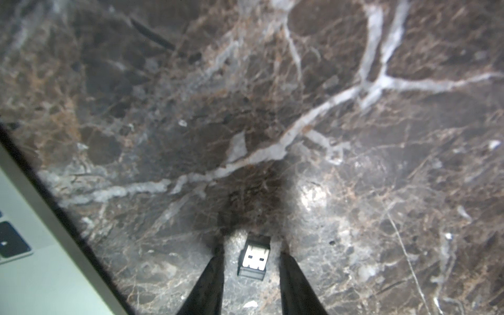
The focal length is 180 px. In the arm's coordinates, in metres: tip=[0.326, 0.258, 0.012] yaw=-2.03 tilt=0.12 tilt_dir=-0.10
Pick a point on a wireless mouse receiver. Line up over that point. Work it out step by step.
Wireless mouse receiver: pixel (253, 258)
Where the gripper would land: (250, 262)
Error right in the image: about 0.001 m
Error up in the image: about 0.006 m
Image right, in the arm's axes = (cos(yaw), sin(yaw)) = (cos(-2.03), sin(-2.03)) = (-0.443, -0.896)
Image up, in the arm's axes = (-sin(yaw), cos(yaw)) = (0.896, -0.443)
Move = error right * image right + error up * image up = 0.001 * (-0.443, -0.896) + 0.006 * (0.896, -0.443) = (0.005, -0.004) m
Target = tip + move = (0.326, 0.258) + (0.005, -0.004) = (0.331, 0.254) m
Length of the move = sqrt(0.005^2 + (-0.004)^2) = 0.006 m
Already lined up (within 0.02 m)? 0.006 < 0.02, so yes
